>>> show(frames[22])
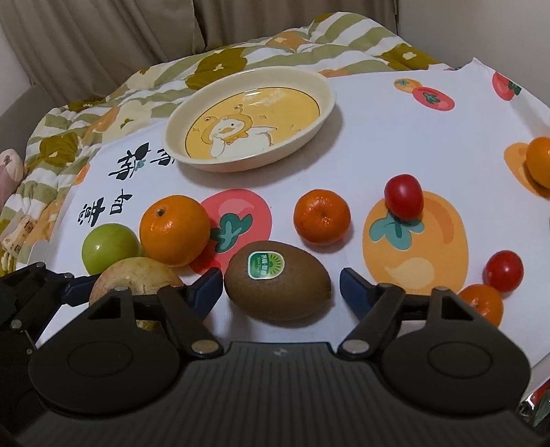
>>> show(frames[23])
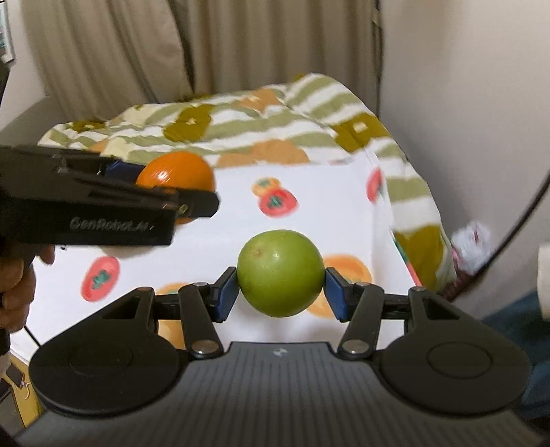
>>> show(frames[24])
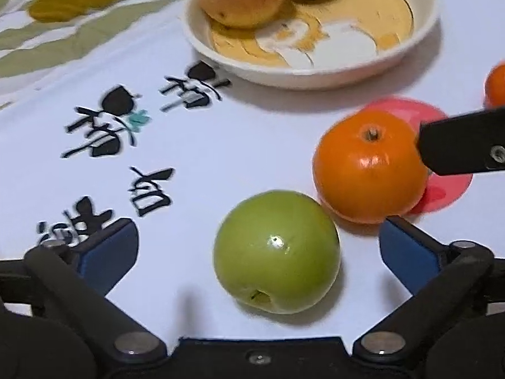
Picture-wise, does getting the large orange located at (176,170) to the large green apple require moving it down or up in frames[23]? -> down
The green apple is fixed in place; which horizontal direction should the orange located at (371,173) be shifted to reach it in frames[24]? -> left
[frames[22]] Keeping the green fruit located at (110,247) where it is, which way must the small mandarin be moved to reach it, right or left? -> left
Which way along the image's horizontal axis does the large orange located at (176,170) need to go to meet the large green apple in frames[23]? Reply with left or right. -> right
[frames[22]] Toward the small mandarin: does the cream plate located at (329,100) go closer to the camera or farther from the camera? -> closer
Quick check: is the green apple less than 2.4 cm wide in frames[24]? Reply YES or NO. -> NO
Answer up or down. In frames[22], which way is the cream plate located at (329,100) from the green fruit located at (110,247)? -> up
